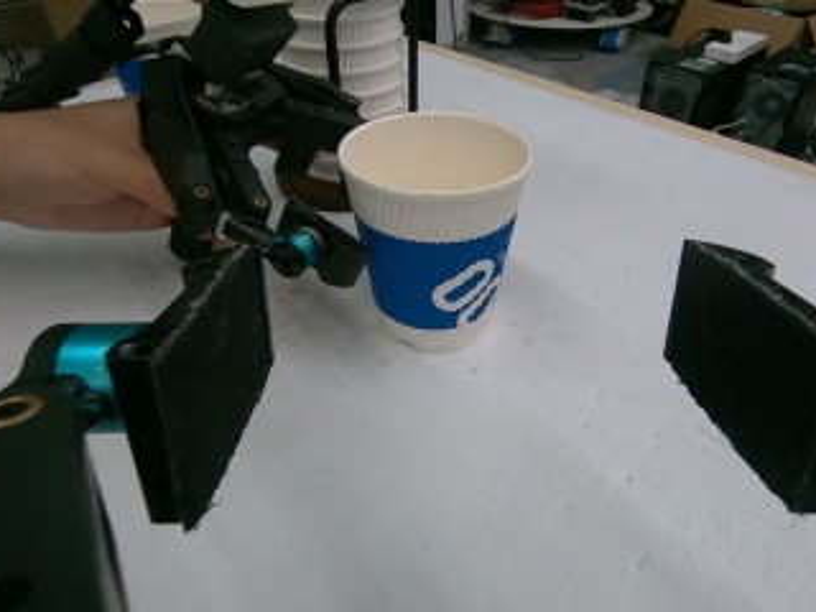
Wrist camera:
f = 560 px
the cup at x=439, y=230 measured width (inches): 2.5
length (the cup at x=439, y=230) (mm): 108
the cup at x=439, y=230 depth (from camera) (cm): 21.3
